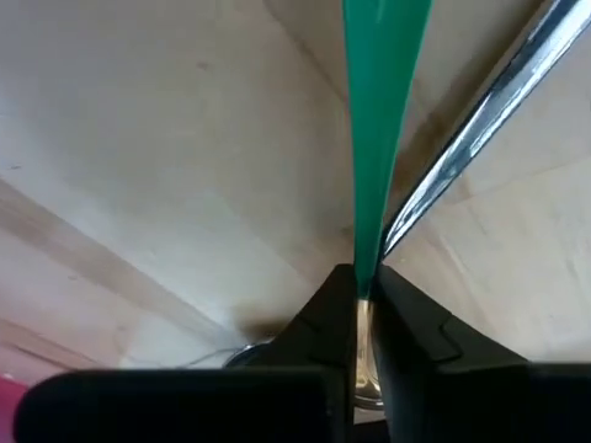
**please estimate depth for the surface at (x=321, y=268)
A rough figure will do.**
5 in

**Next: the surface at (x=116, y=272) or the flat green handle at (x=385, y=111), which is closer to the camera?**
the flat green handle at (x=385, y=111)

**Need the farther of the surface at (x=553, y=166) and the surface at (x=257, y=265) from the camera.**
the surface at (x=257, y=265)

